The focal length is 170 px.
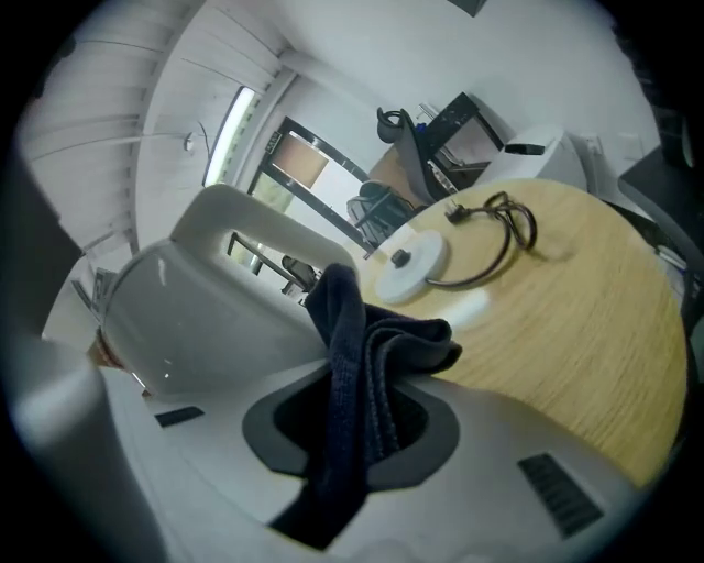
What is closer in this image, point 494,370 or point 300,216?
point 494,370

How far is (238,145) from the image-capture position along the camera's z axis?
1771mm

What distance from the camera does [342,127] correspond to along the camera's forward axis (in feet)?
5.67

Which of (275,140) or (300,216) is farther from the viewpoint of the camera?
(300,216)

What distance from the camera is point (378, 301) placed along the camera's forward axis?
0.927 feet

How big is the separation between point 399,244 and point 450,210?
146mm

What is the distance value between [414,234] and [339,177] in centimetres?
250.8

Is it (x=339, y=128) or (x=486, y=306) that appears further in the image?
(x=339, y=128)

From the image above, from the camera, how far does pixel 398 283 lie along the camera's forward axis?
0.24m

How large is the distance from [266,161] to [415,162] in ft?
8.70

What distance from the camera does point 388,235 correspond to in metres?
0.94

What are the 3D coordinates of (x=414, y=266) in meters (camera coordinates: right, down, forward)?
(0.086, -0.016, 0.229)

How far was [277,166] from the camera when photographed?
225.7 centimetres

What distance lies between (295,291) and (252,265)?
118.4 centimetres

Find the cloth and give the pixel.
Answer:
[358, 357]

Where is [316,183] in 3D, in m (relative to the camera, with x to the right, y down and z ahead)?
(-0.605, -1.514, 2.391)

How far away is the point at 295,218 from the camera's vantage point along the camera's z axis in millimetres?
2748

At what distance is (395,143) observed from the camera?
2.840ft
